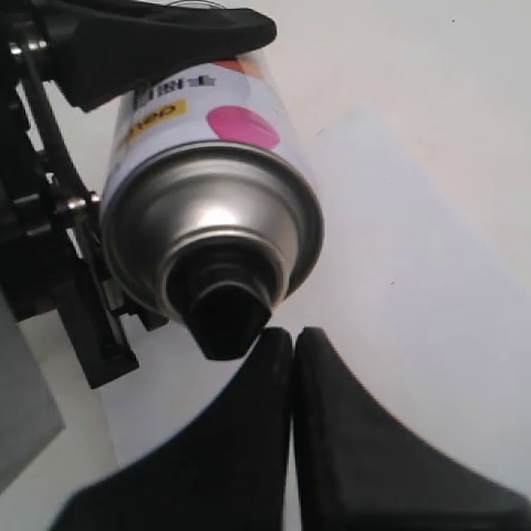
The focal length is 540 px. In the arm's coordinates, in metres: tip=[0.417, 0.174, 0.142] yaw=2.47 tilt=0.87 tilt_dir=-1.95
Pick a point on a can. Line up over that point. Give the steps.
Can: pixel (208, 156)
Where the gripper would land: (386, 460)
Error right in the picture ≈ -0.017 m
Error up in the picture ≈ 0.057 m
Picture right, in the arm's axes = (cos(yaw), sin(yaw)) = (cos(2.47), sin(2.47)) = (-0.783, 0.622)
Picture up, in the arm's axes = (-sin(yaw), cos(yaw)) = (-0.622, -0.783)
Move = error right × picture right + error up × picture up = -0.017 × (-0.783, 0.622) + 0.057 × (-0.622, -0.783) = (-0.022, -0.055) m
New position = tip + move = (0.417, 0.174) + (-0.022, -0.055) = (0.395, 0.119) m
Distance to move = √((-0.022)² + (-0.055)²) = 0.059 m
Lined up before moving (within 0.02 m)? 0.059 ≥ 0.02, so no
